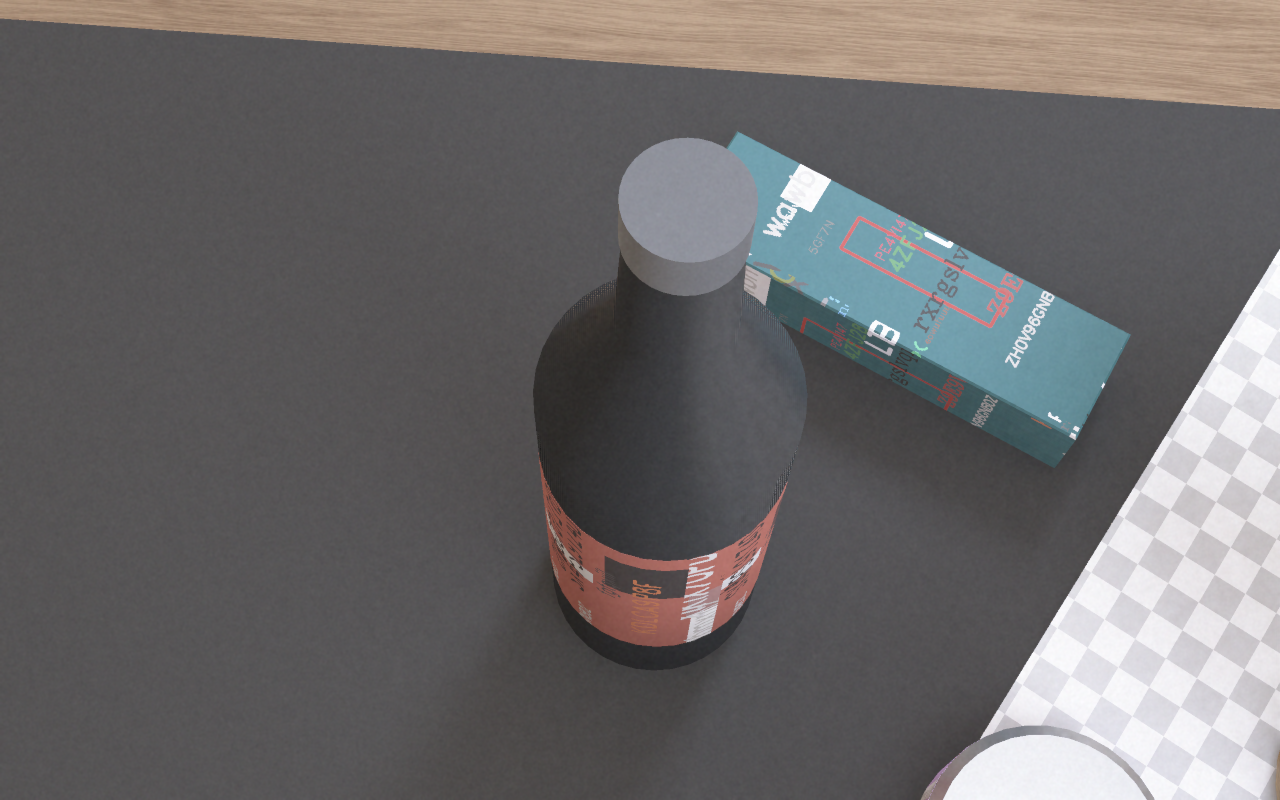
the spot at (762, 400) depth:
44.6cm.
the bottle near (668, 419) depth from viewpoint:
43.3cm.
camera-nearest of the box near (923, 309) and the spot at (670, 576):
The spot at (670, 576).
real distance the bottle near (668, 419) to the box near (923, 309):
24.5cm.
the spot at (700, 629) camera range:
58.7cm.
